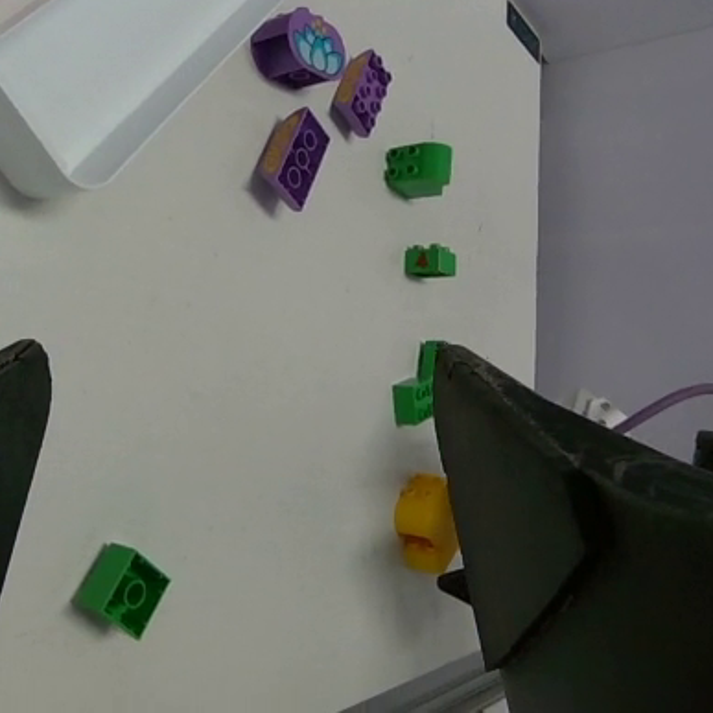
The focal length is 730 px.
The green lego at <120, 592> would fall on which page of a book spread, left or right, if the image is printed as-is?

left

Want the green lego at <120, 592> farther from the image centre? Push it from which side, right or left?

right

